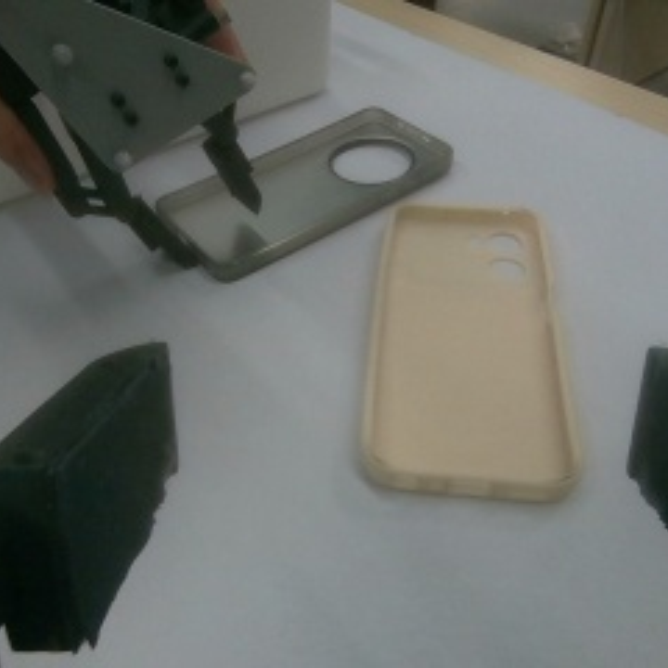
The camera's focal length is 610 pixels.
<question>Is the beige case small enough across to fit a 6.6 cm opening?</question>
<answer>no</answer>
